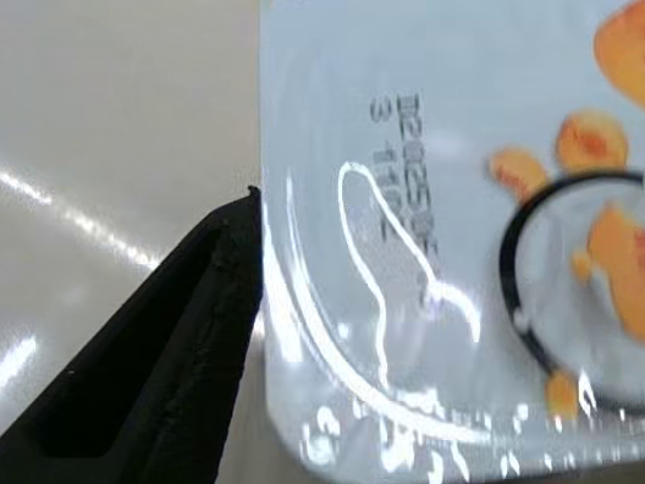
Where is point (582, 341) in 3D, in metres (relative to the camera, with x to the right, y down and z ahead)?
(0.029, 0.011, 0.085)

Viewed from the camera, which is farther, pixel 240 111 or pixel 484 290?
pixel 240 111

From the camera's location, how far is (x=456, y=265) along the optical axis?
0.295ft

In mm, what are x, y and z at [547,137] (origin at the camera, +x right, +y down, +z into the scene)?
(28, -13, 98)

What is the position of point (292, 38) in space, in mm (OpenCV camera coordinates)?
(-3, -26, 106)

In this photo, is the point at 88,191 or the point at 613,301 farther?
the point at 88,191

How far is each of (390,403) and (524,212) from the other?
0.091 feet

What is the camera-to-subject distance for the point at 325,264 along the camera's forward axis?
0.09 m

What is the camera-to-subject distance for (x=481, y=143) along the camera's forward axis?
0.320ft

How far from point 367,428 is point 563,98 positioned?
0.164 feet

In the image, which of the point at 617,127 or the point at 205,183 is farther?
the point at 205,183

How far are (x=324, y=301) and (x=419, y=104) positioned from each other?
2.9 centimetres

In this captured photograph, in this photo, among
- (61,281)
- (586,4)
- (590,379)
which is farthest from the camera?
(61,281)

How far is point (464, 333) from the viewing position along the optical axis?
0.09 m

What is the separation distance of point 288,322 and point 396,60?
38 mm

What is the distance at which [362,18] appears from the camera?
0.11 meters

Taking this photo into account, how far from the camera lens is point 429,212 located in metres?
0.09

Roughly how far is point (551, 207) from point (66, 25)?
0.14 meters

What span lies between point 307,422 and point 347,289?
0.01m

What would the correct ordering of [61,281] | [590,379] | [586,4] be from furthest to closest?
[61,281]
[586,4]
[590,379]

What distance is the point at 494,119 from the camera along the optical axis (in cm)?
9.9

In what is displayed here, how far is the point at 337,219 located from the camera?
3.67 inches

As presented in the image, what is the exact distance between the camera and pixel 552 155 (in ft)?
0.32
